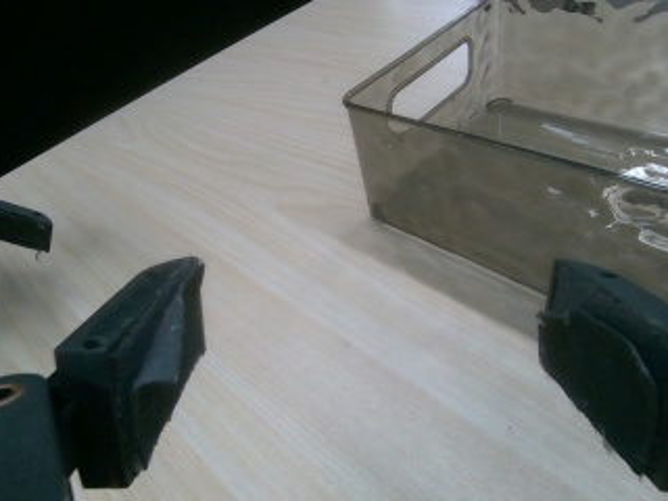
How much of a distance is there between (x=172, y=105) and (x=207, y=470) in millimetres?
377

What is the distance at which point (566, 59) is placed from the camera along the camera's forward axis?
0.29m

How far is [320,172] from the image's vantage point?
31.9 cm

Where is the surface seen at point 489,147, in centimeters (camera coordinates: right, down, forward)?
(6.0, -4.0, 17.6)

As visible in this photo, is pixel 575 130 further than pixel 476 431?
Yes

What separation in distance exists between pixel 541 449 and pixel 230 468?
122mm

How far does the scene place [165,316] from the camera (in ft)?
0.27

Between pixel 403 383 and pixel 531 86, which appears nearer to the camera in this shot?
pixel 403 383

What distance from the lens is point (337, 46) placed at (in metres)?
0.48

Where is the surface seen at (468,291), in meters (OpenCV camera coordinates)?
(0.066, 0.020, 0.224)

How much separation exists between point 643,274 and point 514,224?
0.05 m

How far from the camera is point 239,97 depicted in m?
0.43

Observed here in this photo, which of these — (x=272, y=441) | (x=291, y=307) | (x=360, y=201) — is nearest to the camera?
(x=272, y=441)

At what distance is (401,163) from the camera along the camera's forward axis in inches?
8.64

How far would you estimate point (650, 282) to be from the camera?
0.17m

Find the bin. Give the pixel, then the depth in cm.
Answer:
(558, 199), 16.9 cm

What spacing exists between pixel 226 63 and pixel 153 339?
0.49 metres

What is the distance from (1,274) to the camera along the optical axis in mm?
311
